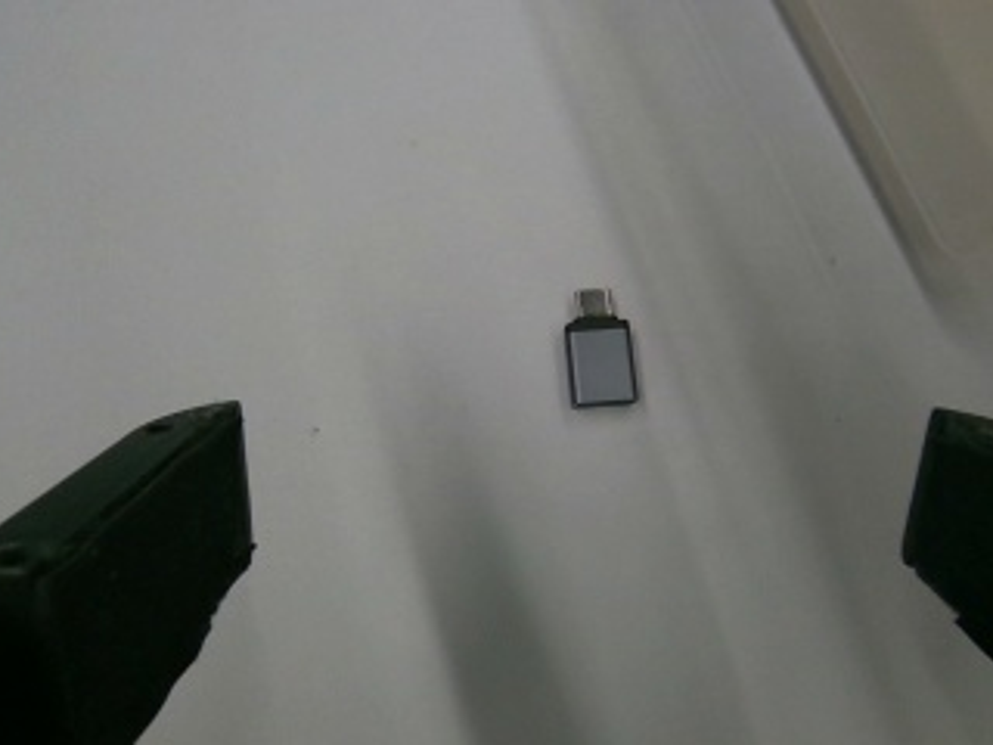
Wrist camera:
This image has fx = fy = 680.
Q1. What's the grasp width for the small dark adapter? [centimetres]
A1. 1.4

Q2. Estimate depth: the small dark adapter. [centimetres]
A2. 15.0

